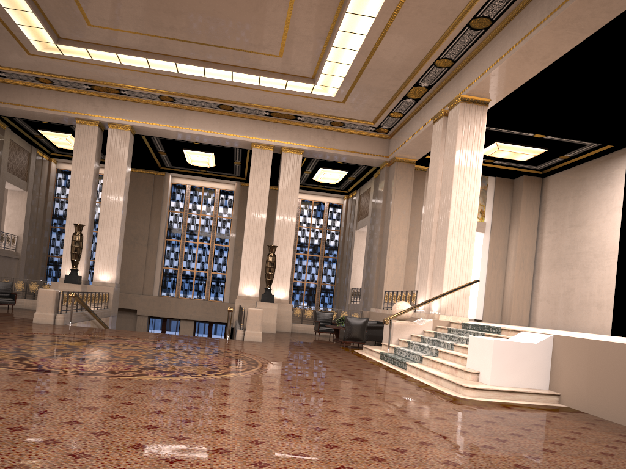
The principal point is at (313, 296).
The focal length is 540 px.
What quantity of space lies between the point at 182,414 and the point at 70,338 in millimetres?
6267

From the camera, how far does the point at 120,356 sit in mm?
8180

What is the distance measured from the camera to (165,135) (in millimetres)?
18561

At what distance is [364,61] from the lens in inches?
539

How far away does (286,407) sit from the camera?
5.54 m

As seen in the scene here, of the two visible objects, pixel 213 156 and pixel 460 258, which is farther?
pixel 213 156

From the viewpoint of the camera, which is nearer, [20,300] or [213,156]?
[20,300]

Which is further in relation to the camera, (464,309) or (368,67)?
(368,67)

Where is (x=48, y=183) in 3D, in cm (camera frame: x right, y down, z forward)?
(-1169, -499, 2382)

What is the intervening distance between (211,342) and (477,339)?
603 centimetres

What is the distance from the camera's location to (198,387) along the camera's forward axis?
6.18 metres

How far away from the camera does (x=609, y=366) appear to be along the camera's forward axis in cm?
672

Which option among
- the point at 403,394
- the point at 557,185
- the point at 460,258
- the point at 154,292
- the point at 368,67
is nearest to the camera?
the point at 403,394

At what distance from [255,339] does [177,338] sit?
6.63 feet

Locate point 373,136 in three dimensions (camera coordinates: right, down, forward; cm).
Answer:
(214, -563, 1896)

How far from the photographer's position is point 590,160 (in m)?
16.8

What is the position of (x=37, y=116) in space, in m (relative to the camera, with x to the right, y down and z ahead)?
(-9.10, -5.95, 17.80)

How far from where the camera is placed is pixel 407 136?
17.0 metres

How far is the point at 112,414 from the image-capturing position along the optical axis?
4.50 metres

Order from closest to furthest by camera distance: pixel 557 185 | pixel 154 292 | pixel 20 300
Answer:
pixel 20 300, pixel 557 185, pixel 154 292

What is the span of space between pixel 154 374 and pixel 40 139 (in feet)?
60.7

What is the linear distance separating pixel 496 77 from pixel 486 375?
23.5 ft

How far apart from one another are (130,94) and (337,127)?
6.92 meters
